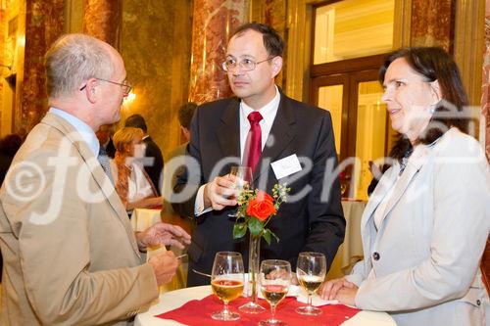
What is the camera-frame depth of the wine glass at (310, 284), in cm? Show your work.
Edge pixels: (311, 252), (311, 315)
Real span across the line of sight ~ 22.4 cm
Span in pixels = 315 - 252 = 63 px
Focal length ~ 500 px
Distance = focal length * real span / span in pixels = 500 * 22.4 / 63 = 177.8 cm
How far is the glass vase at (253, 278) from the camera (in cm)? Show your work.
Edge pixels: (259, 236), (248, 313)
Real span across the line of sight ~ 27.4 cm
Span in pixels = sqrt((259 - 248)**2 + (313 - 236)**2) = 78 px
Distance = focal length * real span / span in pixels = 500 * 27.4 / 78 = 175.6 cm
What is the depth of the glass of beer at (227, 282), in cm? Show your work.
Edge pixels: (227, 251), (227, 320)
Real span across the line of sight ~ 23.1 cm
Span in pixels = 320 - 251 = 69 px
Distance = focal length * real span / span in pixels = 500 * 23.1 / 69 = 167.4 cm
